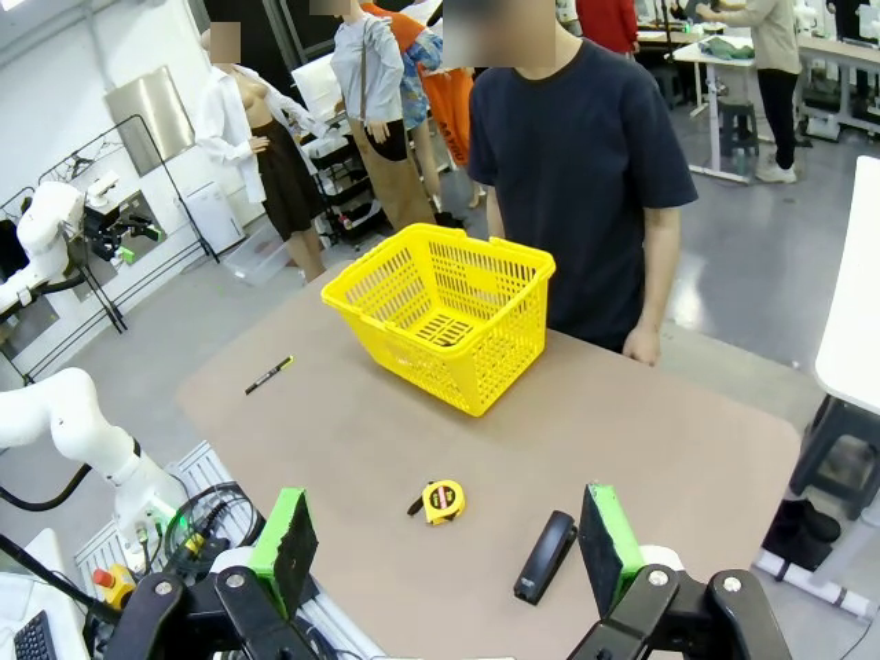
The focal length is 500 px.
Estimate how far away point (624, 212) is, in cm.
85.2
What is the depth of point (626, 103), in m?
0.712
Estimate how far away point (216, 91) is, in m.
1.999
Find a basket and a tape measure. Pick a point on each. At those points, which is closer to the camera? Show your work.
Basket: at (444, 305), depth: about 103.1 cm
Tape measure: at (442, 501), depth: about 68.4 cm
Compare the depths: 68.4 < 103.1
Answer: tape measure
